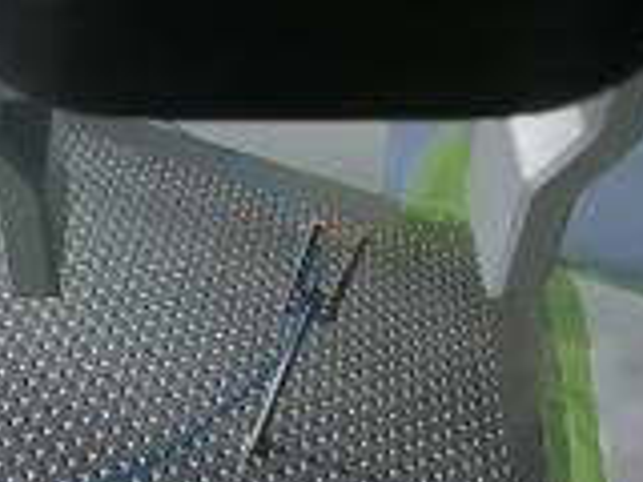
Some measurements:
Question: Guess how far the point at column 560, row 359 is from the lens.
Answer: Roughly 99.2 cm

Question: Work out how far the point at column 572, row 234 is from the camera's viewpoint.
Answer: Roughly 125.0 cm

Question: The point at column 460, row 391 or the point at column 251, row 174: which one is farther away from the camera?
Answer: The point at column 251, row 174

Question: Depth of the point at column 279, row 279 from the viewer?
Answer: Roughly 95.4 cm

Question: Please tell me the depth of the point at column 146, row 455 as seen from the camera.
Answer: Roughly 73.5 cm

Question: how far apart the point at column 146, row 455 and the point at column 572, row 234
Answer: Roughly 63.9 cm

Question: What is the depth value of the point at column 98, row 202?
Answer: Roughly 95.8 cm

